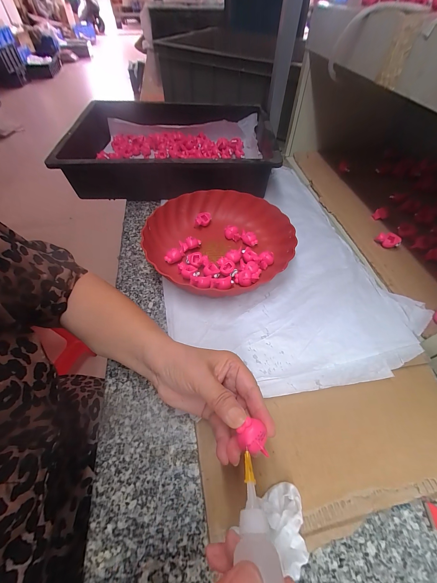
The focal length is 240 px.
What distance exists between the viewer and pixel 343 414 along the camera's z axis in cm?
26.3

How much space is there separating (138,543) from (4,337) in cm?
23.5

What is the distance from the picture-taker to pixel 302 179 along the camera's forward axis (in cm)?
57.6

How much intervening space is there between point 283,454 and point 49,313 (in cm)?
32.0

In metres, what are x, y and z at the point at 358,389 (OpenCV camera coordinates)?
(0.162, 0.114, 0.274)

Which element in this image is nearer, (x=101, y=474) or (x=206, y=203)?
(x=101, y=474)

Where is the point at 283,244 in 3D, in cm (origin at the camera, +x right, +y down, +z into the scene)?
(11.2, -8.0, 40.3)

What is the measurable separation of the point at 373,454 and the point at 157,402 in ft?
0.790

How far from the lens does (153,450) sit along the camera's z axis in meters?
0.256

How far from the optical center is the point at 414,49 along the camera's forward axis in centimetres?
27.5

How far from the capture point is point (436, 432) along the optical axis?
0.851 feet

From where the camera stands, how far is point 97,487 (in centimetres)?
23.7

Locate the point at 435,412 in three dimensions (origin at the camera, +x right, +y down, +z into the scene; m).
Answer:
(0.248, 0.138, 0.270)

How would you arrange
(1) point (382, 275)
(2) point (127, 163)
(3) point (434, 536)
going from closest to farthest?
1. (3) point (434, 536)
2. (1) point (382, 275)
3. (2) point (127, 163)

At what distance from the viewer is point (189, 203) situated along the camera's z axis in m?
0.463

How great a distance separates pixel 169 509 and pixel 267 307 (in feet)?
0.833

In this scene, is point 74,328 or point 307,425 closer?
point 307,425

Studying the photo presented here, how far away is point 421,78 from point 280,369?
0.379 m

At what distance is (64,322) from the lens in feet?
1.035

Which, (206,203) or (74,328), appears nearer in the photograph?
(74,328)

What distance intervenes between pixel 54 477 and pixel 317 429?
0.909 feet

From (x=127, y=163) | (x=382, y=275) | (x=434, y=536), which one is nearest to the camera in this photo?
(x=434, y=536)

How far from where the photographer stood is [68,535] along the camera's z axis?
280mm
